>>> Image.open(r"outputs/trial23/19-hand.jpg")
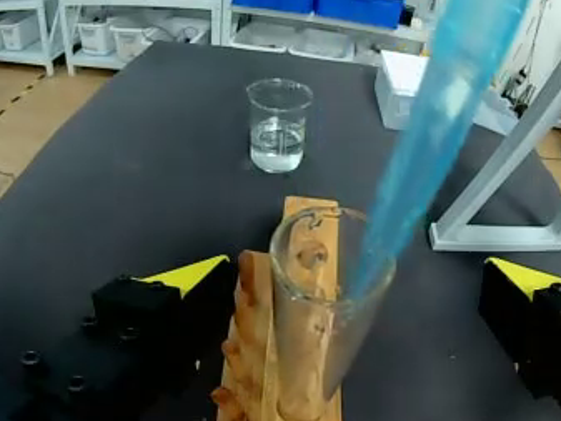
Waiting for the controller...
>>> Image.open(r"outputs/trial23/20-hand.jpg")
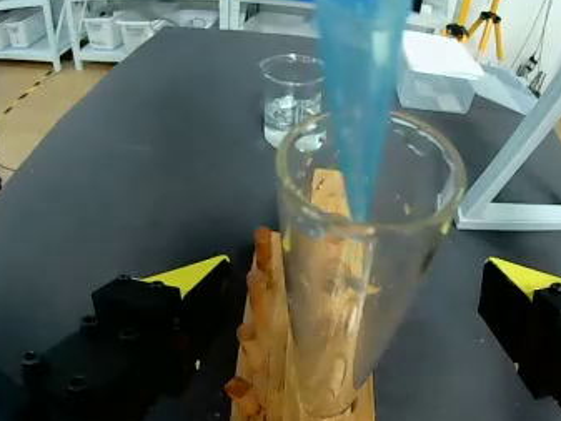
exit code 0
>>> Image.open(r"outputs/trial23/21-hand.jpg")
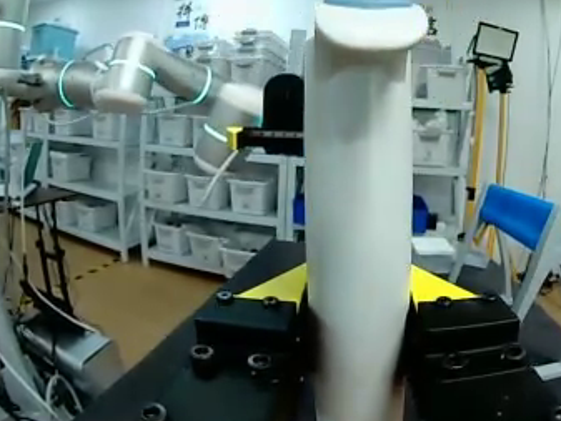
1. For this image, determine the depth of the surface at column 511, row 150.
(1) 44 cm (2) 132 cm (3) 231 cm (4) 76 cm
(3) 231 cm
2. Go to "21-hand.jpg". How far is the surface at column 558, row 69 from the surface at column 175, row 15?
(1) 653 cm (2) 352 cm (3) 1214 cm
(2) 352 cm
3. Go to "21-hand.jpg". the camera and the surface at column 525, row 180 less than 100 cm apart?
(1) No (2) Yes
(1) No
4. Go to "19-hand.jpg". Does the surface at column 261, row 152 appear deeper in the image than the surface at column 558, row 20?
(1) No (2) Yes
(1) No
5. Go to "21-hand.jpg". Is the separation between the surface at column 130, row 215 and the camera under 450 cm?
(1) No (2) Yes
(2) Yes
